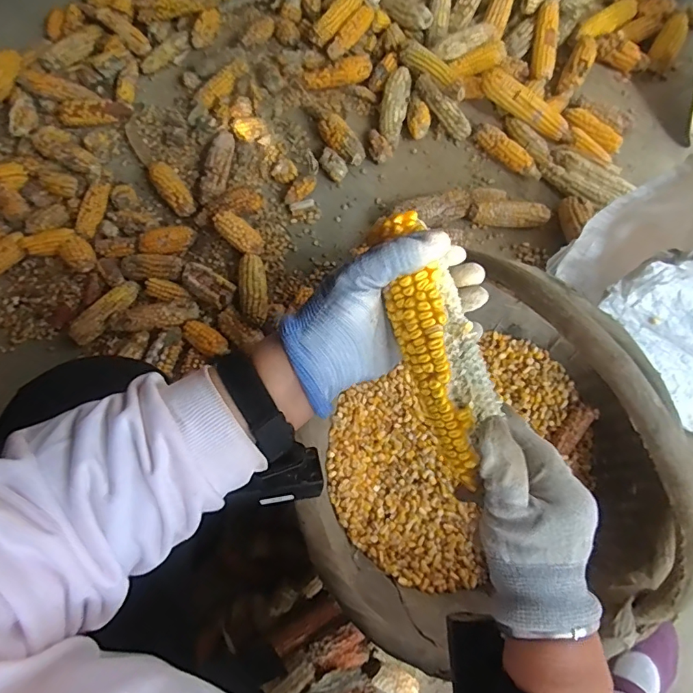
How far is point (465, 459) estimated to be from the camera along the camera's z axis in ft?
0.972

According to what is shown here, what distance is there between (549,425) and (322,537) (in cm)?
36.2

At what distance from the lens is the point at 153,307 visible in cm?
77.7

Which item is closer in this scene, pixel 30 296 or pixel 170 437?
pixel 170 437

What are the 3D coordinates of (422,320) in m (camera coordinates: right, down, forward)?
(0.048, -0.017, 0.296)

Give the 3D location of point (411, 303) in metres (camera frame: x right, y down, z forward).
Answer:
(0.042, -0.028, 0.301)

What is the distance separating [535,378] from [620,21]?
2.557 ft

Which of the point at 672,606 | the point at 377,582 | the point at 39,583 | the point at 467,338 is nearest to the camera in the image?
the point at 39,583

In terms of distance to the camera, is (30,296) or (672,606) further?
(30,296)

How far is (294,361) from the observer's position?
0.296 metres

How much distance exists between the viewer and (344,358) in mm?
305

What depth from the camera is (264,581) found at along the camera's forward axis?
0.620 meters

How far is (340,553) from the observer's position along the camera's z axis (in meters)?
0.543

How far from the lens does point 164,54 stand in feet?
3.351

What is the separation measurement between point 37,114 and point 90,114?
0.447 ft

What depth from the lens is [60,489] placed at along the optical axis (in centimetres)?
24.5

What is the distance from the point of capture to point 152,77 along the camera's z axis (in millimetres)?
995

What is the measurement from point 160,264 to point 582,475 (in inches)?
28.41

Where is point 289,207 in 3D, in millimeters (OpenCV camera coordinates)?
(-105, -256, 862)

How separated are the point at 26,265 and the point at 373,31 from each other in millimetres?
812

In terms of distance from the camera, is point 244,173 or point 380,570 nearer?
point 380,570

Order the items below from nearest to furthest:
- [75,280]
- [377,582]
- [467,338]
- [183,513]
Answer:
1. [183,513]
2. [467,338]
3. [377,582]
4. [75,280]

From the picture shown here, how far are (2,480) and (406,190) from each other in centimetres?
80.6
